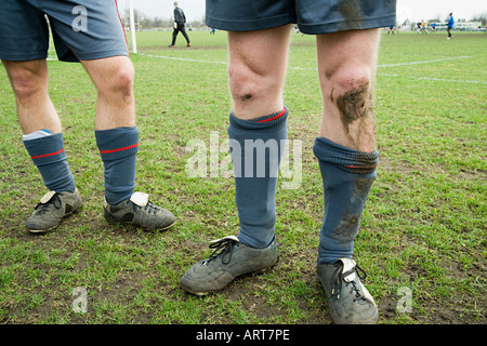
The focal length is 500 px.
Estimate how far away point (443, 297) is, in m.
1.227
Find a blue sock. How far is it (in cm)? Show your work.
Pixel: (257, 173)
Edge pixels: (254, 247), (259, 118)
Apparent size = sqrt((259 - 254)^2 + (247 - 118)^2) = 129 px
Actual size: about 32.4 cm
Depth = focal length * actual size / apparent size = 500 * 32.4 / 129 = 125.6 cm
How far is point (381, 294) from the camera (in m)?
1.238
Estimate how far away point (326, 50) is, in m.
1.096
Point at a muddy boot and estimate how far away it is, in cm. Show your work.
Pixel: (226, 265)
Edge pixels: (181, 284), (276, 245)
Apparent size = sqrt((276 - 181)^2 + (284 - 245)^2) = 103 px
Actual size: about 26.5 cm
Depth = focal length * actual size / apparent size = 500 * 26.5 / 103 = 128.6 cm
